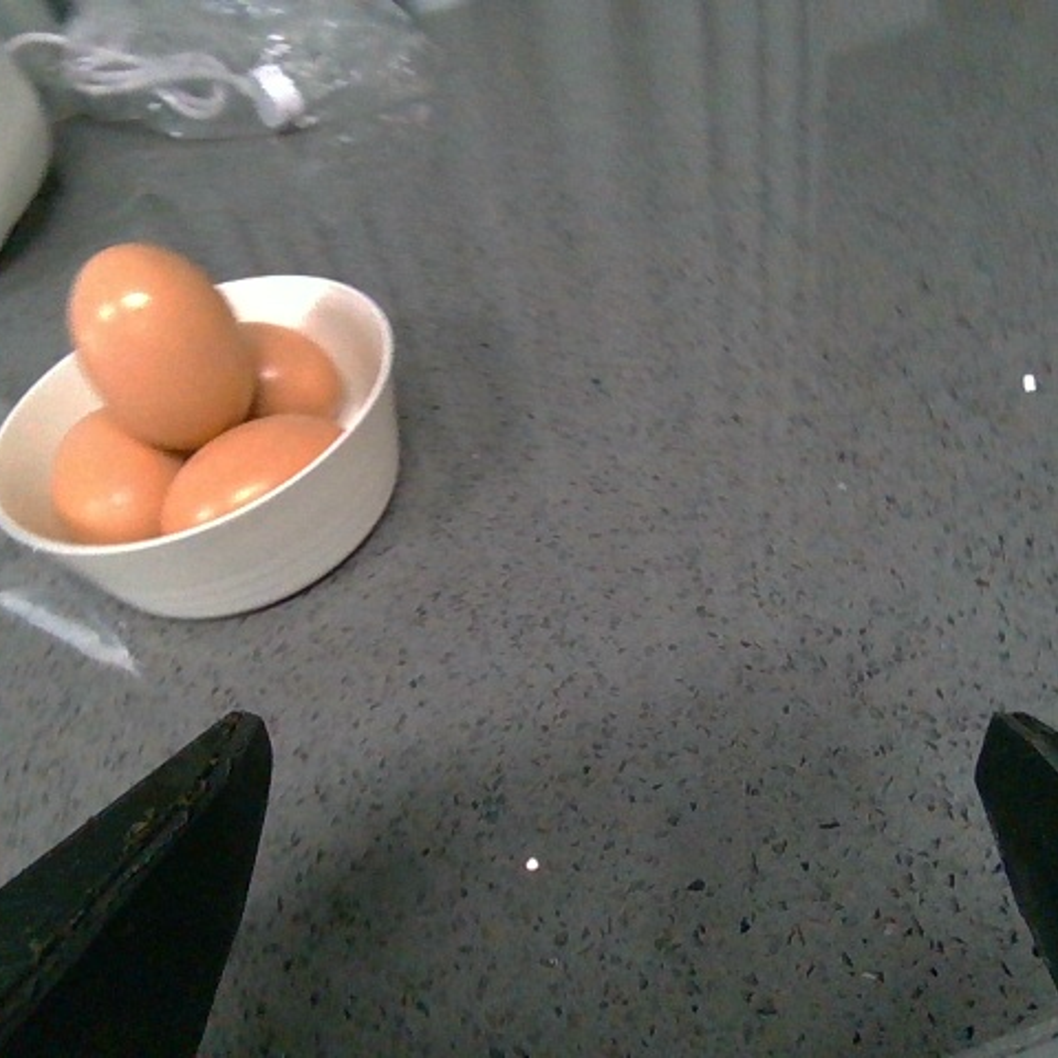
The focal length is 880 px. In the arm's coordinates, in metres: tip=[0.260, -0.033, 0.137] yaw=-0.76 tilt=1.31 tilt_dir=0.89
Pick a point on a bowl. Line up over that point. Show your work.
Bowl: pixel (254, 556)
Spot straight below the gripper: (699, 990)
Gap right in the picture ≈ -0.097 m
Gap up in the picture ≈ 0.101 m
Picture right, in the arm's axes = (cos(yaw), sin(yaw)) = (cos(-0.76), sin(-0.76)) = (0.725, -0.689)
Picture up, in the arm's axes = (-sin(yaw), cos(yaw)) = (0.689, 0.725)
Move = gap right × picture right + gap up × picture up = -0.097 × (0.725, -0.689) + 0.101 × (0.689, 0.725) = (-0.001, 0.140) m
New position = tip + move = (0.260, -0.033) + (-0.001, 0.140) = (0.259, 0.107) m
Length of the move = √((-0.001)² + 0.140²) = 0.140 m
Lined up already (within 0.02 m)? 0.140 ≥ 0.02, so no
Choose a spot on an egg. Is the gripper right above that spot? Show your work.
Egg: pixel (162, 347)
Spot straight below the gripper: (699, 990)
Gap right in the picture ≈ -0.110 m
Gap up in the picture ≈ 0.137 m
Picture right, in the arm's axes = (cos(yaw), sin(yaw)) = (cos(-0.76), sin(-0.76)) = (0.725, -0.689)
Picture up, in the arm's axes = (-sin(yaw), cos(yaw)) = (0.689, 0.725)
Move = gap right × picture right + gap up × picture up = -0.110 × (0.725, -0.689) + 0.137 × (0.689, 0.725) = (0.015, 0.175) m
New position = tip + move = (0.260, -0.033) + (0.015, 0.175) = (0.275, 0.142) m
Length of the move = √(0.015² + 0.175²) = 0.176 m
Lined up (within 0.02 m)? 0.176 ≥ 0.02, so no
